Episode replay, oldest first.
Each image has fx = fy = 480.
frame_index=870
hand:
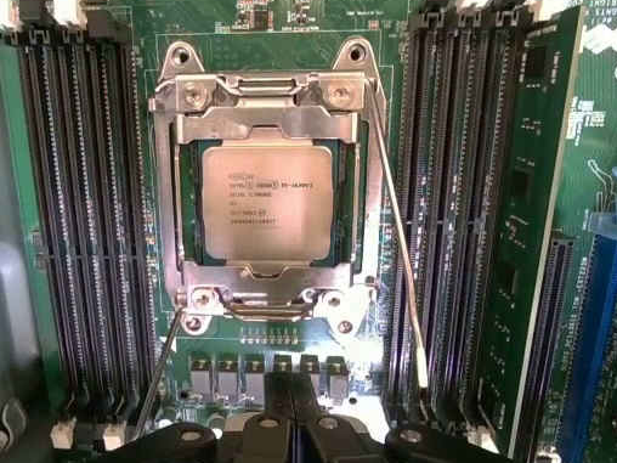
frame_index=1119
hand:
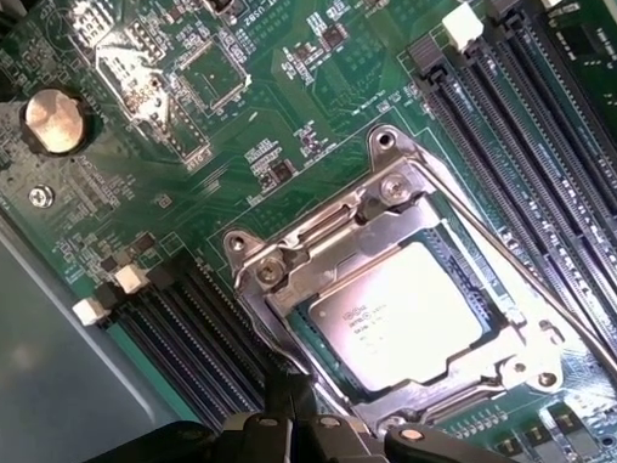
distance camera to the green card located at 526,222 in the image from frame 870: 5.5 in
